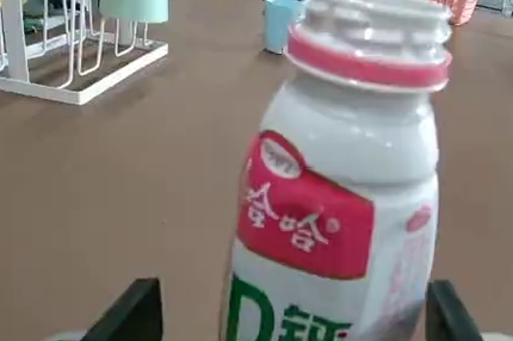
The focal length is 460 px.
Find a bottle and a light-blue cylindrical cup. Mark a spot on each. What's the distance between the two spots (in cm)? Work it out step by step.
Bottle: pixel (334, 240), depth: about 10.7 cm
Light-blue cylindrical cup: pixel (280, 11), depth: about 72.5 cm
Difference across the image: about 23.0 cm
Depth difference = 72.5 - 10.7 = 61.8 cm
Total distance = sqrt(difference across the image^2 + depth difference^2) = sqrt(23.0^2 + 61.8^2) = 65.9 cm
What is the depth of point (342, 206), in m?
0.105
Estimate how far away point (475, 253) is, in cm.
36.0
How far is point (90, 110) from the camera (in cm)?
47.0
